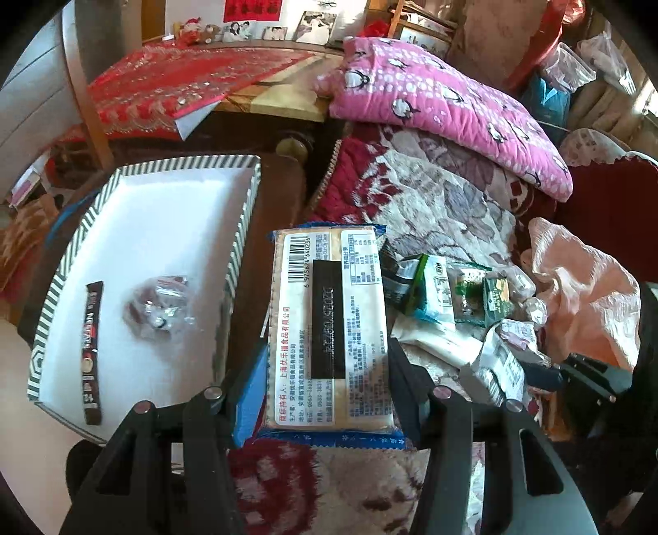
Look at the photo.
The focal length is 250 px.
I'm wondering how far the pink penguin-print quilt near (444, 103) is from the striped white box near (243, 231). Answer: about 41.1cm
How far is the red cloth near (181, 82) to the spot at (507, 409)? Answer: about 90.7cm
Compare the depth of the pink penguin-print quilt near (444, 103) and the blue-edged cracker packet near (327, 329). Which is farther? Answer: the pink penguin-print quilt
